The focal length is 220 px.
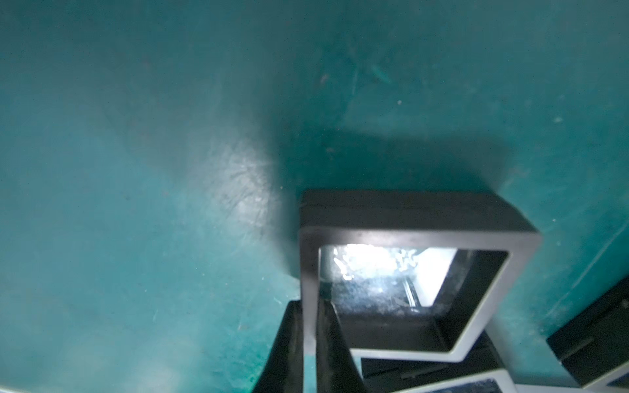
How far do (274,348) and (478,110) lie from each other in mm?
90

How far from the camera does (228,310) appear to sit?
0.117 metres

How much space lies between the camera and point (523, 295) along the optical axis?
0.327ft

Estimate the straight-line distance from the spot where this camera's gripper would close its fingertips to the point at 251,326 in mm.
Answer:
49

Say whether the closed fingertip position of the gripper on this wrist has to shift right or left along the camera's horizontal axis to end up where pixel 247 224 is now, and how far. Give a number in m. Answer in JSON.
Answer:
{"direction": "left", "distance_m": 0.026}

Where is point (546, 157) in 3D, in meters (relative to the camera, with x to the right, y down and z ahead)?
(0.073, -0.010, 0.068)

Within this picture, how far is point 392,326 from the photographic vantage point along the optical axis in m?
0.102

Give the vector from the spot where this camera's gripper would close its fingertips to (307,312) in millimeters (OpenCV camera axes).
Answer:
(-2, -5, -7)

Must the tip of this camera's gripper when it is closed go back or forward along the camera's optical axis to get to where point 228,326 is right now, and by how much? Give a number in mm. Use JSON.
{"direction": "forward", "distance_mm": 30}

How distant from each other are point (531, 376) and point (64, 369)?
0.328 metres

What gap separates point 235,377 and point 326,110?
0.185 metres

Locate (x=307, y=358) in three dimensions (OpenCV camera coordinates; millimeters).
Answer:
(-2, 97, 136)

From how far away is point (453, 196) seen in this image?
0.242ft

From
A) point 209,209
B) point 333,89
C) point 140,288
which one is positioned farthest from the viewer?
point 140,288

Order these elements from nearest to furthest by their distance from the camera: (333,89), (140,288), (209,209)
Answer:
1. (333,89)
2. (209,209)
3. (140,288)

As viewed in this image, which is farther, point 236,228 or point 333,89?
point 236,228

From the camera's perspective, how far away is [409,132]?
0.218 ft

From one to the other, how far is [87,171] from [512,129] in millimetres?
141

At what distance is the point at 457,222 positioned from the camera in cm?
6.6

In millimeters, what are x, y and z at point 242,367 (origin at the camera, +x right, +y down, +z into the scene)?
(-47, 112, 149)

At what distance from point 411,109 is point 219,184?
6.7 centimetres

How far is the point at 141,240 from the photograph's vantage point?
0.313 feet

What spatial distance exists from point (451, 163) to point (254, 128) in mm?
64

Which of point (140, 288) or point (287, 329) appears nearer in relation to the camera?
point (287, 329)

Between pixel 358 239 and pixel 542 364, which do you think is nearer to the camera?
pixel 358 239

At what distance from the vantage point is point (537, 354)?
0.123 meters

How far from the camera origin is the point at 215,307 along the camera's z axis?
116mm
